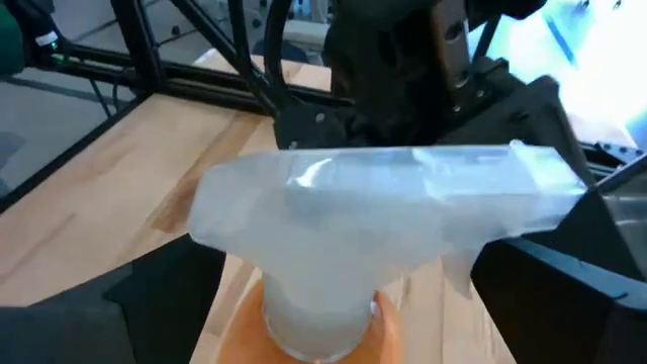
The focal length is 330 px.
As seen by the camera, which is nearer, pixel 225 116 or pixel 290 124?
pixel 290 124

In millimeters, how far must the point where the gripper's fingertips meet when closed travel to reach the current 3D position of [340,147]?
52

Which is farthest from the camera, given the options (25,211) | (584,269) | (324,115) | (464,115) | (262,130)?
(262,130)

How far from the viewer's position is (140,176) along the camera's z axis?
41.9 cm

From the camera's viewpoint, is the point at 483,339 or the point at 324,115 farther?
the point at 483,339

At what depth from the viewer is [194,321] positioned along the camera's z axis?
85 mm

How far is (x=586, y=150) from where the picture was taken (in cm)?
47.1

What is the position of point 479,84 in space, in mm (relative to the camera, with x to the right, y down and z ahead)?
(61, -38, 125)

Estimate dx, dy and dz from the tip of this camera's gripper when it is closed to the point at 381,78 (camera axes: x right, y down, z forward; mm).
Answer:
(12, -58, 15)

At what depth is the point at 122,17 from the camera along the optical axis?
0.465 metres

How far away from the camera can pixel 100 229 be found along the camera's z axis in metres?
0.360

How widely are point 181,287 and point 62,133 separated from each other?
53.2cm

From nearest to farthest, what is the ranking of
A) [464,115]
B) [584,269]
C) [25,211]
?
1. [584,269]
2. [464,115]
3. [25,211]

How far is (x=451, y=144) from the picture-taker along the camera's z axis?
0.125 m

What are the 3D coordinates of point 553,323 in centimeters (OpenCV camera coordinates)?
(5.1, 3.1, 7.1)

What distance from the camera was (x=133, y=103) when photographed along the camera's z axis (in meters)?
0.525

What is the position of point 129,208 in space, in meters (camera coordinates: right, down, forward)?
(-0.225, 0.030, 0.381)

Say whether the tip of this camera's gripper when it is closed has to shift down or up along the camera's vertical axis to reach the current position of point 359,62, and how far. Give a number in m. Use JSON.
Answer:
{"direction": "up", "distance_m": 0.064}

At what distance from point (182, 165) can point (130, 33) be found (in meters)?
0.225

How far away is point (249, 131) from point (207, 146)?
6.4 centimetres

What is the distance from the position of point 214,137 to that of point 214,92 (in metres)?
0.096

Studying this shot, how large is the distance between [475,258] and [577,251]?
4.1 cm

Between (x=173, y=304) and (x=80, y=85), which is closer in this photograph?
(x=173, y=304)

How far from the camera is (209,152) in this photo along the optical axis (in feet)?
1.502

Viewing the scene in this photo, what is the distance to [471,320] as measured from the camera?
0.304 meters

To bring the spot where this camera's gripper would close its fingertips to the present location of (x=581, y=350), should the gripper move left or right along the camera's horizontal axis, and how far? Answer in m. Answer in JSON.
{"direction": "right", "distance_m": 0.041}

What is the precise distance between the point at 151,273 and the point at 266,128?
0.445 m
